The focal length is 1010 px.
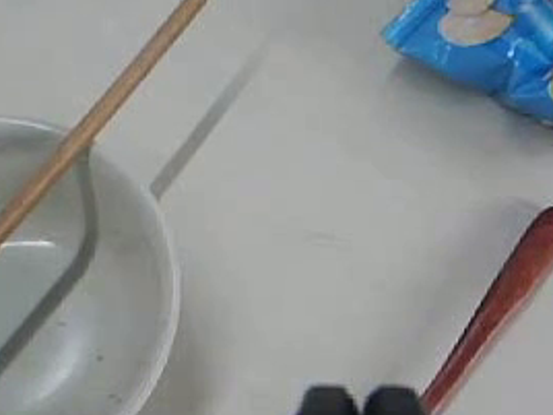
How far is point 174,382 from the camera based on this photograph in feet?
1.219

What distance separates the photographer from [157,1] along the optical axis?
431 mm

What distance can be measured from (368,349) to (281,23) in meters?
0.144

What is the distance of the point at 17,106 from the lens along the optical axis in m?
0.411

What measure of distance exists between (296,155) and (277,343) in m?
0.077

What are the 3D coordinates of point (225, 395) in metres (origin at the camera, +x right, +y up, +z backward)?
(-0.018, -0.068, -0.370)

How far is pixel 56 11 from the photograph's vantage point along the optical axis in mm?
428

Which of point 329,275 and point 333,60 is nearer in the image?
point 329,275

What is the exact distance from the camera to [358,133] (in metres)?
0.409

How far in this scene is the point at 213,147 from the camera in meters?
0.406

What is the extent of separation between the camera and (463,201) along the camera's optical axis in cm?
39.9

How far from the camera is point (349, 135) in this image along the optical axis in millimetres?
409

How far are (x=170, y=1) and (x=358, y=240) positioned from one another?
13.1cm

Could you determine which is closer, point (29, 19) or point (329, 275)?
point (329, 275)

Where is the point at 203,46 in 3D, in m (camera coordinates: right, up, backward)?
(-0.030, 0.067, -0.423)

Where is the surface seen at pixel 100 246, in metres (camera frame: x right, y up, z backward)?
(-0.064, -0.014, -0.374)

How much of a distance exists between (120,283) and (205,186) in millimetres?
54

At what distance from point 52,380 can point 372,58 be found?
0.180 meters

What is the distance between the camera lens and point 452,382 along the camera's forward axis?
1.202ft

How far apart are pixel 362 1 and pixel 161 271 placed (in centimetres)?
16.4
